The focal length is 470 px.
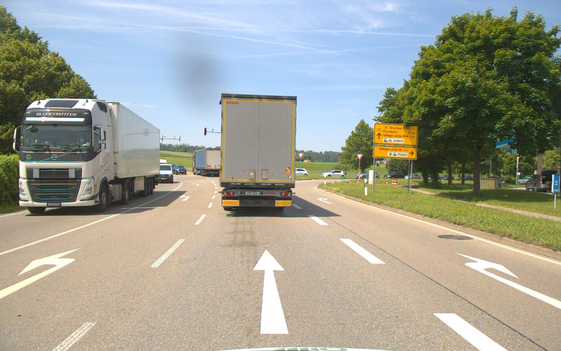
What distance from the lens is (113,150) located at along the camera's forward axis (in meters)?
18.4

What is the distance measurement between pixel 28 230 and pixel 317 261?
26.4 ft

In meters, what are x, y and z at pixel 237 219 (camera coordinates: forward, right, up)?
(15.15, -1.51, -1.43)

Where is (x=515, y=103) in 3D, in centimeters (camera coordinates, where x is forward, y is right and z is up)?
(3149, 1538, 440)

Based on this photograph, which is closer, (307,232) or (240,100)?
(307,232)

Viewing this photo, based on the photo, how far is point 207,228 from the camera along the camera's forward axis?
495 inches

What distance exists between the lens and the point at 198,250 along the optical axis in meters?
9.18

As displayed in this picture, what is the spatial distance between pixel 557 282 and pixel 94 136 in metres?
15.4

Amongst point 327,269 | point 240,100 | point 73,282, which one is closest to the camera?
point 73,282

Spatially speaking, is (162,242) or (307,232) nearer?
(162,242)

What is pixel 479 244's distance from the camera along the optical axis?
1060 cm

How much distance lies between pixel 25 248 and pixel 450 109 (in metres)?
28.3

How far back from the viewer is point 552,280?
693 centimetres

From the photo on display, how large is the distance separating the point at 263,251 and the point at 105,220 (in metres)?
7.05

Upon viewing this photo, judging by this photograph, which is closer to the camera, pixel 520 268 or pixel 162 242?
pixel 520 268

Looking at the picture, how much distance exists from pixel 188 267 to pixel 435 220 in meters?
10.0

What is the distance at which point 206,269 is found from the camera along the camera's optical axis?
7.39 m

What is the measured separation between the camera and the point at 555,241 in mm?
9412

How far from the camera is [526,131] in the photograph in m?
26.2

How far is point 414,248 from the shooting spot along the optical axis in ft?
32.5

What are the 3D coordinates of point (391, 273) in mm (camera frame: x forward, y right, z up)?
(7329, 1651, -1492)

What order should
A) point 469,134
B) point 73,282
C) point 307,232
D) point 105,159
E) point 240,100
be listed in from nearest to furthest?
point 73,282, point 307,232, point 240,100, point 105,159, point 469,134

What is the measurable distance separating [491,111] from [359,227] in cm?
1634
